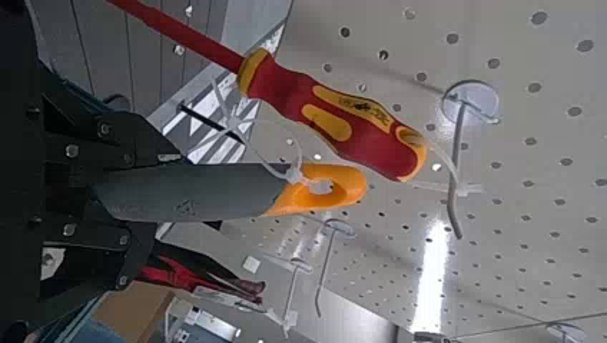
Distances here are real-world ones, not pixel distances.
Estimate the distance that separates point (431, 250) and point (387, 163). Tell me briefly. ~0.226 m
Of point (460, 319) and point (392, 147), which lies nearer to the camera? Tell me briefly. Should be point (392, 147).
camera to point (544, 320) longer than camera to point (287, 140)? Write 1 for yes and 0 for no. 1
